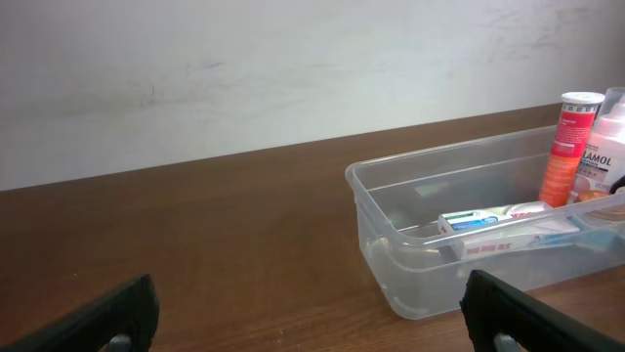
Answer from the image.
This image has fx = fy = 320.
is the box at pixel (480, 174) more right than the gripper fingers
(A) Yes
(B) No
A
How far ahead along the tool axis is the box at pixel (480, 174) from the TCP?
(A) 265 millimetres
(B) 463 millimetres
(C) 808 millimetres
A
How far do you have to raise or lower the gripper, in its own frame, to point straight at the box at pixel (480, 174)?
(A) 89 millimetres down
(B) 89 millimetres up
A
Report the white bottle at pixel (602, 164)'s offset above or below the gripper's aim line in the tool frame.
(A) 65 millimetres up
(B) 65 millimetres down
B
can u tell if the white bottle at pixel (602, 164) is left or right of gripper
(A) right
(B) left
A
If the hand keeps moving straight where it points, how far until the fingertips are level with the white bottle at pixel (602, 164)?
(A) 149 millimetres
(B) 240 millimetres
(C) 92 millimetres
B
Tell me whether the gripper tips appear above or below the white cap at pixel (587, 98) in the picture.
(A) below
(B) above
A
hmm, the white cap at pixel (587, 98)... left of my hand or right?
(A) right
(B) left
A
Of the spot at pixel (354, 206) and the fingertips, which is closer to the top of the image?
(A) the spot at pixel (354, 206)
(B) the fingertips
A
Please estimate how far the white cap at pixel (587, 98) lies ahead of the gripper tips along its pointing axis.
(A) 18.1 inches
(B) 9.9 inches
B
